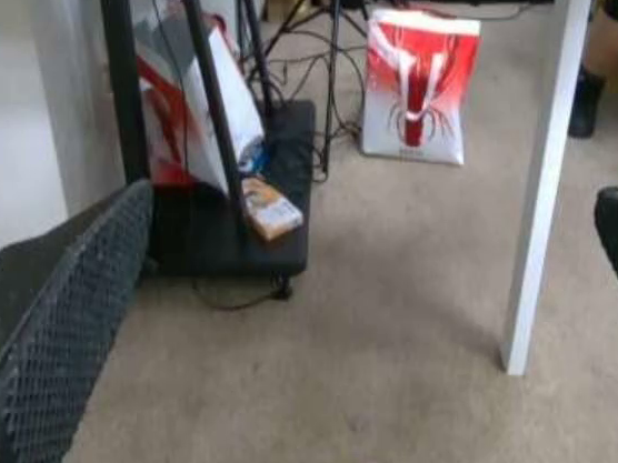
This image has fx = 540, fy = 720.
Question: So is pixel 249,299 further from the camera than 140 cm, would you say? Answer in JSON.
Answer: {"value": false}

Question: Pixel 425,109 closer than pixel 228,431? Answer in JSON.
Answer: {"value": false}

Question: ok so pixel 526,343 and pixel 163,83, which one is further away from the camera in this shot
Answer in JSON.
Answer: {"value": "pixel 163,83"}

